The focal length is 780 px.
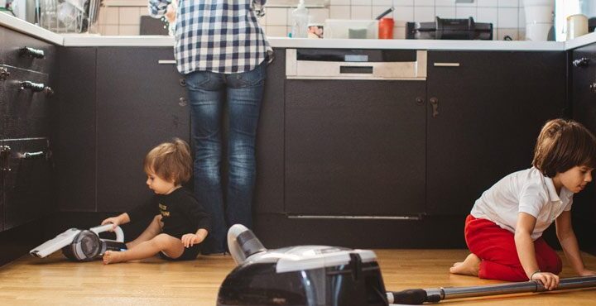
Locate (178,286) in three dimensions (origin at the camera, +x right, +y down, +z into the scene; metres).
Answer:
(-0.36, 0.40, 2.36)

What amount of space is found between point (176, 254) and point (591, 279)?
143cm

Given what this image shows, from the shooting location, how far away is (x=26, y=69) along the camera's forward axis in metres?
2.79

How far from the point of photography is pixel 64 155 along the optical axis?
126 inches

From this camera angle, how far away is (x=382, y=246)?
324 cm

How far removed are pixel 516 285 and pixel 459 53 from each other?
1.31m

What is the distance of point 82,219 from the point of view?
10.6 ft

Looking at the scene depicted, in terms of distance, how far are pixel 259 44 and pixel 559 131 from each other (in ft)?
3.88

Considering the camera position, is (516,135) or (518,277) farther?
(516,135)

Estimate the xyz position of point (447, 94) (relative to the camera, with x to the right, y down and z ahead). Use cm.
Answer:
(62, -24, 322)

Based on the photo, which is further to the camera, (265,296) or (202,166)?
(202,166)

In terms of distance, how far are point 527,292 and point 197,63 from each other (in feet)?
4.93

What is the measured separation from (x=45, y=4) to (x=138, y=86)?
2.03ft

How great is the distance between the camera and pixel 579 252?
2555 mm

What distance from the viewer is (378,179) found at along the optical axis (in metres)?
3.22

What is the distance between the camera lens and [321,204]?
3.22 meters

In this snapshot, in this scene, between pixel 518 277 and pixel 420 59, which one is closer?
pixel 518 277

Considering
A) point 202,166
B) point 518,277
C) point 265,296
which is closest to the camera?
point 265,296

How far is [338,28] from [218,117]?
32.9 inches

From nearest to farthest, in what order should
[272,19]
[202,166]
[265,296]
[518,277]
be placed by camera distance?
[265,296], [518,277], [202,166], [272,19]

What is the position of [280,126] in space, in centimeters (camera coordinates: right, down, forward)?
(-7, -11, 320)

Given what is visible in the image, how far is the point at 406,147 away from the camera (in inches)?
127

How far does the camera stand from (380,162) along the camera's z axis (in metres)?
3.22
